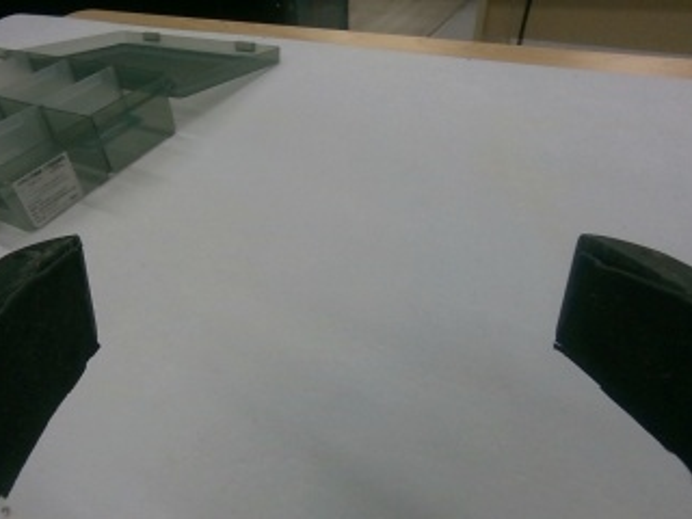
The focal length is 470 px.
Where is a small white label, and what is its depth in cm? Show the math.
Position in the image: (48, 189)
Endpoints: (24, 206), (74, 175)
Apparent span = sqrt((74 - 24)**2 + (206 - 175)**2) = 59 px
True span ~ 3.2 cm
Depth = focal length * true span / apparent span = 470 * 3.2 / 59 = 25.5 cm
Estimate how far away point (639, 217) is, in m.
0.21
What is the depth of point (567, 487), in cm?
13.6
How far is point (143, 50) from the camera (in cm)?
45.4
